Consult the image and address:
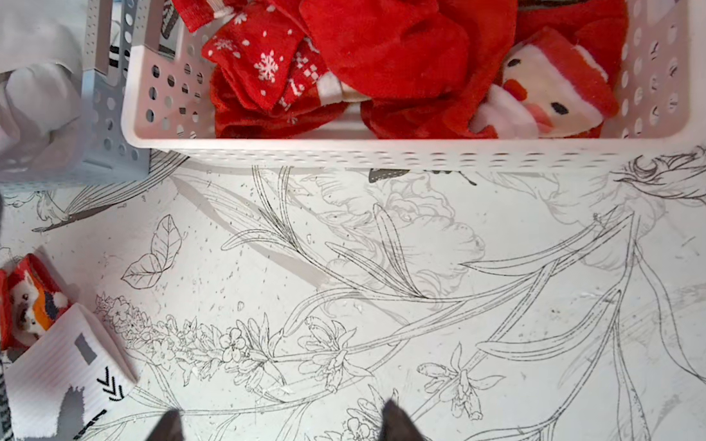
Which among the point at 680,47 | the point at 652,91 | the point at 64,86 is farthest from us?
the point at 64,86

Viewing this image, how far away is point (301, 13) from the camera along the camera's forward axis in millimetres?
248

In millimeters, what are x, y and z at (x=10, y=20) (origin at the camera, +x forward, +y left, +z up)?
(305, 280, 153)

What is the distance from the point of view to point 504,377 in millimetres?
273

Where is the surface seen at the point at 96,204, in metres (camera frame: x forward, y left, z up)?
(0.353, 0.228, 0.013)

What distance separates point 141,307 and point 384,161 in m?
0.223

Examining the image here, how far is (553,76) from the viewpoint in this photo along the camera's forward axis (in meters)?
0.231

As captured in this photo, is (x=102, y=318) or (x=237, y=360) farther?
(x=102, y=318)

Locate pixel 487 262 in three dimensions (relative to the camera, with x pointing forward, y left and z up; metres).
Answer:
(0.281, -0.077, -0.022)

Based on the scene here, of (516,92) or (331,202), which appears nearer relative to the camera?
(516,92)

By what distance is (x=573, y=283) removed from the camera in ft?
0.891

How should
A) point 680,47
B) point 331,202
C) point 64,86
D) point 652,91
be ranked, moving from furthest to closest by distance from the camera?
point 64,86 > point 331,202 > point 652,91 > point 680,47

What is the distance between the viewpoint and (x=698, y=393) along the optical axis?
0.255 metres

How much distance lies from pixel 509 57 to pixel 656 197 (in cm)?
10.7

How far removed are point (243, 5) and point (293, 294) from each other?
0.201 meters

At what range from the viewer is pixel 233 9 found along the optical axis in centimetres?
29.7

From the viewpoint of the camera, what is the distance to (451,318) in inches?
11.12

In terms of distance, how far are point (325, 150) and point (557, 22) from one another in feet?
0.483

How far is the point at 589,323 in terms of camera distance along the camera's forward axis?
10.53 inches

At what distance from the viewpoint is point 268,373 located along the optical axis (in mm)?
303

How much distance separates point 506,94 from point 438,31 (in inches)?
1.81

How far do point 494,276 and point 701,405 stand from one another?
0.106 m

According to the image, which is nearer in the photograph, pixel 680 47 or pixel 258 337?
pixel 680 47
